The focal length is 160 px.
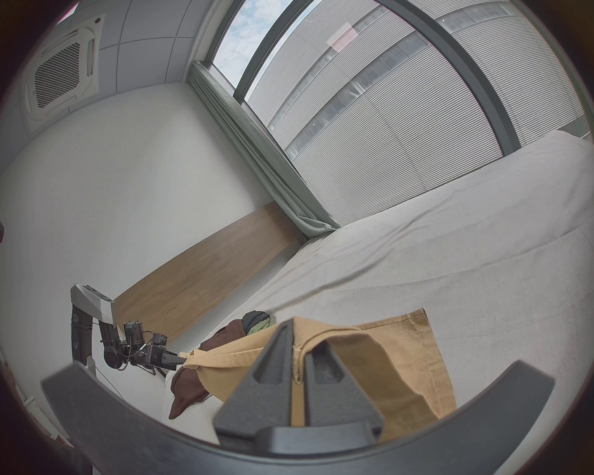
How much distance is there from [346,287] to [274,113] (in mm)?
1377

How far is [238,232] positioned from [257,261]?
25.5 centimetres

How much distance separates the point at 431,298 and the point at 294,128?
1.307m

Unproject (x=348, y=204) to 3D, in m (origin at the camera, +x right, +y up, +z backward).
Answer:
(0.384, 0.247, -1.127)

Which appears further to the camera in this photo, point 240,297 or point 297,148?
point 297,148

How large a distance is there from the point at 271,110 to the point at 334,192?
0.878 m

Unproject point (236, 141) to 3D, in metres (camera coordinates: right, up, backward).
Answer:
(-0.536, 0.864, -1.260)

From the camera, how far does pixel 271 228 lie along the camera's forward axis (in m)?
1.301

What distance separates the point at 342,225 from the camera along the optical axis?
4.055ft

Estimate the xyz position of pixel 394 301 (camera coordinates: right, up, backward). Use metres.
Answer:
(0.217, -0.139, -0.307)

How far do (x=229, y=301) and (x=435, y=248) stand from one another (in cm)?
108.9

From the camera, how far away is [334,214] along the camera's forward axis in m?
1.237

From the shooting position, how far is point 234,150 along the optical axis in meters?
1.352

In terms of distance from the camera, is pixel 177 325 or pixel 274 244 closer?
pixel 177 325

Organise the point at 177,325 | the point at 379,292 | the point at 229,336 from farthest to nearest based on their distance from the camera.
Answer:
the point at 177,325 → the point at 229,336 → the point at 379,292

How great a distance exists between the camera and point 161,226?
0.859 meters

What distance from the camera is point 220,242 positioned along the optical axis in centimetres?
103.8

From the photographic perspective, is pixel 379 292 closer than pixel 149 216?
Yes

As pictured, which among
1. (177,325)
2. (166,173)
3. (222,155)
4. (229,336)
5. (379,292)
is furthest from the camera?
(222,155)

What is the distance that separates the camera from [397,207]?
81.7cm

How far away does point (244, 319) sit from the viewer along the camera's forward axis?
579mm

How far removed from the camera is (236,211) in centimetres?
121.2

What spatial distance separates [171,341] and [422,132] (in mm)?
1829
